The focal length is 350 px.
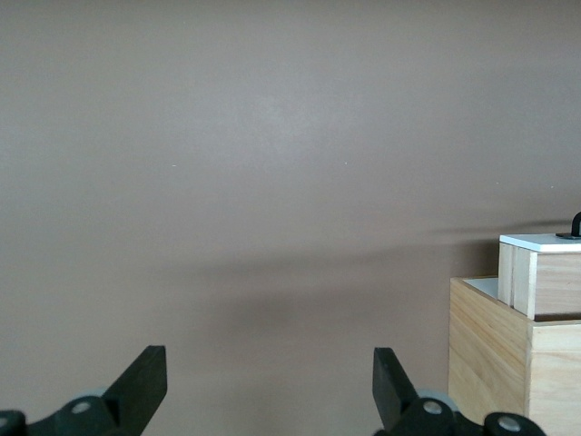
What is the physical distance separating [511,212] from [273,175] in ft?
1.338

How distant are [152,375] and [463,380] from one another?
23.07 inches

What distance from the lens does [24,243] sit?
577 millimetres

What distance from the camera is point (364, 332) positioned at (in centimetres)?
61.5

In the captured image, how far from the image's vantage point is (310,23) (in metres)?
0.543

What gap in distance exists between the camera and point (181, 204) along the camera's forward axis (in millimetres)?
576

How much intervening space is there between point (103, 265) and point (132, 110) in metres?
0.261

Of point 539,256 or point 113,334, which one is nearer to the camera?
point 539,256

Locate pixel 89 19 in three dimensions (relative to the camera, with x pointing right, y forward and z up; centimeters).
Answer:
(-31.2, 53.3, 30.9)

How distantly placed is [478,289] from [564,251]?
0.504ft

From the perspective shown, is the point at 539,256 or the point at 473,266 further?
the point at 473,266

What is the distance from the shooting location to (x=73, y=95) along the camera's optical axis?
0.548 metres

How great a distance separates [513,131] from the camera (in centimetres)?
57.6

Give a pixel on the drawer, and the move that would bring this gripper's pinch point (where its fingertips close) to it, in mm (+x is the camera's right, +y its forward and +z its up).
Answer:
(544, 272), offset (316, 261, 0)

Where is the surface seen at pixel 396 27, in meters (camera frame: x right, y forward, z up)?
(0.161, 0.548, 0.305)

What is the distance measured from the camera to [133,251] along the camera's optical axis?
0.585 meters

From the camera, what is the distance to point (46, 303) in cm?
59.2

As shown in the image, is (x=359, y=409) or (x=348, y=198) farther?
(x=359, y=409)
